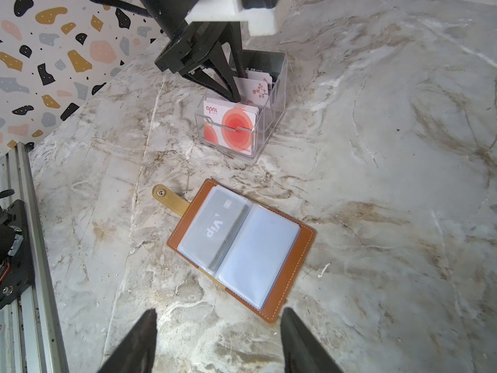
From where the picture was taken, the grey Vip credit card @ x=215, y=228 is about 11in away.
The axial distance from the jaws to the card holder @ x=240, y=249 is 5in.
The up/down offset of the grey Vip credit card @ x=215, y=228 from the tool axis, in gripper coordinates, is 3in down.
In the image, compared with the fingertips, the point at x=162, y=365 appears lower.
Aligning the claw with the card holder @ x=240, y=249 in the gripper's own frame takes 1in right and 3in down.
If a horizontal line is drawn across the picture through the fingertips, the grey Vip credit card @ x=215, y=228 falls above it.
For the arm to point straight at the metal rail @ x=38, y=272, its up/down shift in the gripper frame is 7in down.
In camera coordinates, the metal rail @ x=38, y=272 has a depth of 14in.
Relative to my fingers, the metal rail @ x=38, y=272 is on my left.
